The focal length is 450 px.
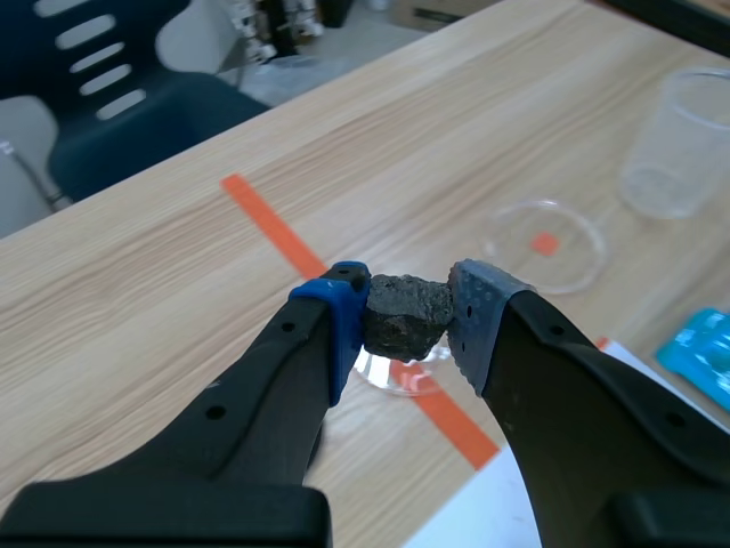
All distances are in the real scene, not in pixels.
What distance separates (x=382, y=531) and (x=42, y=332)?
284 millimetres

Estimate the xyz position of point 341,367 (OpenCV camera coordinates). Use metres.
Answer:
(-0.008, 0.023, 0.123)

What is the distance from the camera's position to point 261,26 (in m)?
1.73

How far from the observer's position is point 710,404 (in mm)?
284

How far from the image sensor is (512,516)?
0.25 metres

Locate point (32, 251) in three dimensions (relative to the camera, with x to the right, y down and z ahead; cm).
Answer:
(-28.6, -2.6, 37.7)

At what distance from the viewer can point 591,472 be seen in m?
0.08

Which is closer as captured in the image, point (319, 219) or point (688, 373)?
point (688, 373)

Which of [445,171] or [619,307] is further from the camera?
[445,171]

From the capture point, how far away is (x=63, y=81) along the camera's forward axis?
84.3cm

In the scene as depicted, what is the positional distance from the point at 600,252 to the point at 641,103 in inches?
8.72

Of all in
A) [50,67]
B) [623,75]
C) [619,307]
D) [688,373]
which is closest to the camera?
[688,373]

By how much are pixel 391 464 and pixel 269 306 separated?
14.4cm

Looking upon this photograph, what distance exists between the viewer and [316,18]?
1847 millimetres

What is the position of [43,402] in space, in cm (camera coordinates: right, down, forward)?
(-22.1, 8.2, 30.1)

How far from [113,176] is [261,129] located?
20.99 inches

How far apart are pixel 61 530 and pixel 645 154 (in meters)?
0.41

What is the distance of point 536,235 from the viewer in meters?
0.37

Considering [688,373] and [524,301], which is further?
[688,373]

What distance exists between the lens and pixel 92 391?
305 millimetres

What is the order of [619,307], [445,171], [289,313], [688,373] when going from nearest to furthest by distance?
1. [289,313]
2. [688,373]
3. [619,307]
4. [445,171]

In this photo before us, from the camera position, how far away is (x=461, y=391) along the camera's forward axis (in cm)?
29.6

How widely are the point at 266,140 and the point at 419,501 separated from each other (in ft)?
1.17
